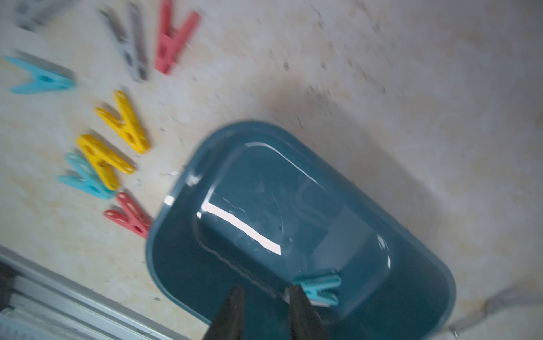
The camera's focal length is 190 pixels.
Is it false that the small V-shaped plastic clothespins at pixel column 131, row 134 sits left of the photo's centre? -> No
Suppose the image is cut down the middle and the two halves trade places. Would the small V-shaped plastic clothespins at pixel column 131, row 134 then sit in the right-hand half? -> Yes
